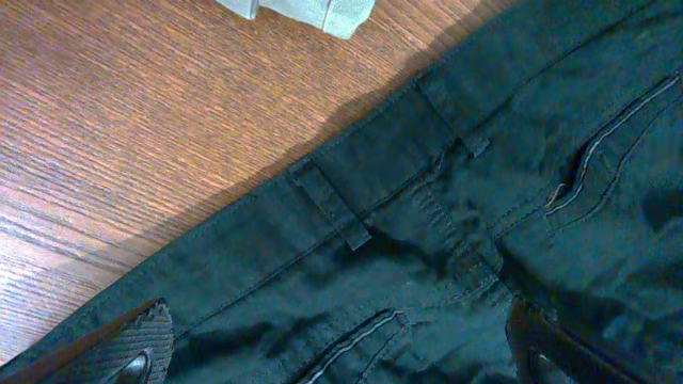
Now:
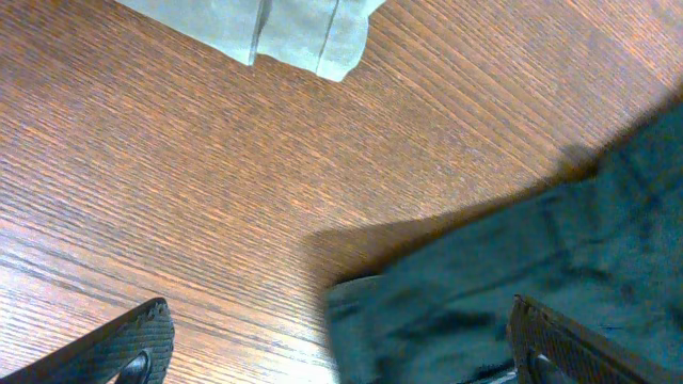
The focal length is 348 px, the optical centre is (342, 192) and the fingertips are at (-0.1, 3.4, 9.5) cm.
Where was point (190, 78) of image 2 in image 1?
[188, 34]
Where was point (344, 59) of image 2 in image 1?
[353, 11]
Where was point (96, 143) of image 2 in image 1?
[89, 103]
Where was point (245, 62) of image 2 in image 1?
[246, 15]
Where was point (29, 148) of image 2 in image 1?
[17, 106]
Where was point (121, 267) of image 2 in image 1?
[117, 233]
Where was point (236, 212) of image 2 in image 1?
[238, 179]
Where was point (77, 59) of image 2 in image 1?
[66, 10]
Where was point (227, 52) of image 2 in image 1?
[227, 4]
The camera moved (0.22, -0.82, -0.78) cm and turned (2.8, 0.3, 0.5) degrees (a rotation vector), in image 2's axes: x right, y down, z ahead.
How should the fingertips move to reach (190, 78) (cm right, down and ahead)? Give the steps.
Match in image 1: (188, 34)
Lens distortion: small
With the camera's turn undone = (188, 34) rotated by (-2.8, -0.3, -0.5) degrees = (188, 55)
Disparity in y = 55 - 78 = -23 px
Pixels from centre = 55 - 192 = -137 px
Depth = (focal length * move down - pixels from centre * move ahead) / disparity = (348 * (-0.82) - (-137) * (-0.78)) / (-23) = (-285.36 - 106.86) / (-23) = -392.22 / (-23) = 17.1 cm
Right of the camera = (x - centre x) * depth / focal length = (190 - 342) * 17.1 / 348 = -7.5 cm
Down from the camera = (y - centre y) * depth / focal length = (78 - 192) * 17.1 / 348 = -5.6 cm
From the fingertips = (right, down, depth) - fingertips = (-7.5, -5.6, 17.1) - (-0.1, 3.4, 9.5) = (-7.4, -9.0, 7.6) cm
If I closed now, would that point be between the fingertips? no
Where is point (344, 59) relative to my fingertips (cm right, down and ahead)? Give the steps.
Match in image 1: (353, 11)
Lens distortion: small
With the camera's turn undone = (353, 11) rotated by (-2.8, -0.3, -0.5) degrees = (349, 32)
Disparity in y = 32 - 59 = -27 px
Pixels from centre = 32 - 192 = -160 px
Depth = (focal length * move down - pixels from centre * move ahead) / disparity = (348 * (-0.82) - (-160) * (-0.78)) / (-27) = (-285.36 - 124.8) / (-27) = -410.16 / (-27) = 15.2 cm
Right of the camera = (x - centre x) * depth / focal length = (344 - 342) * 15.2 / 348 = 0.1 cm
Down from the camera = (y - centre y) * depth / focal length = (59 - 192) * 15.2 / 348 = -5.8 cm
From the fingertips = (right, down, depth) - fingertips = (0.1, -5.8, 15.2) - (-0.1, 3.4, 9.5) = (0.2, -9.2, 5.7) cm
If I closed now, would that point be between the fingertips? no
